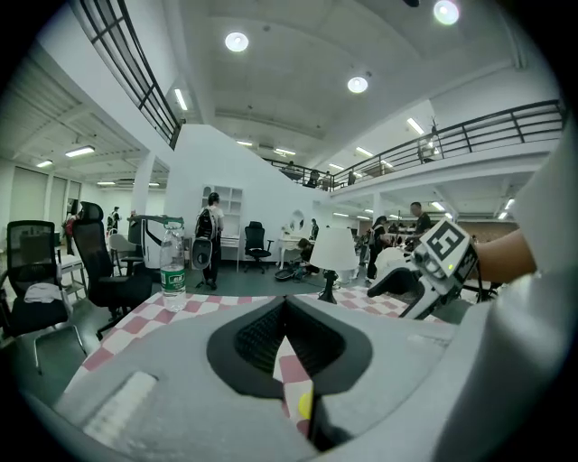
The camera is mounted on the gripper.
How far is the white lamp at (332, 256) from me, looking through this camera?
Estimated at 526 mm.
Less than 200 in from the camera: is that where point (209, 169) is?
Yes
